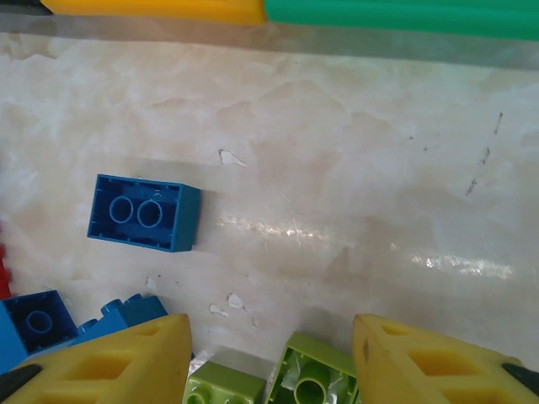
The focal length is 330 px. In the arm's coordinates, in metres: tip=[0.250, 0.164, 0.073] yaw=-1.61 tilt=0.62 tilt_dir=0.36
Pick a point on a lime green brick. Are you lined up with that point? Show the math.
Lime green brick: pixel (216, 383)
Spot straight below the gripper: (307, 296)
Offset right in the picture ≈ -0.039 m
Offset up in the picture ≈ -0.037 m
Picture right, in the arm's axes = (cos(yaw), sin(yaw)) = (cos(-1.61), sin(-1.61)) = (-0.039, -0.999)
Picture up, in the arm's axes = (-sin(yaw), cos(yaw)) = (0.999, -0.039)
Move = offset right × picture right + offset up × picture up = -0.039 × (-0.039, -0.999) + (-0.037) × (0.999, -0.039) = (-0.035, 0.040) m
Goal = tip + move = (0.250, 0.164) + (-0.035, 0.040) = (0.215, 0.204) m
Distance to move = √((-0.035)² + 0.040²) = 0.053 m
Lined up (within 0.02 m)? 0.053 ≥ 0.02, so no
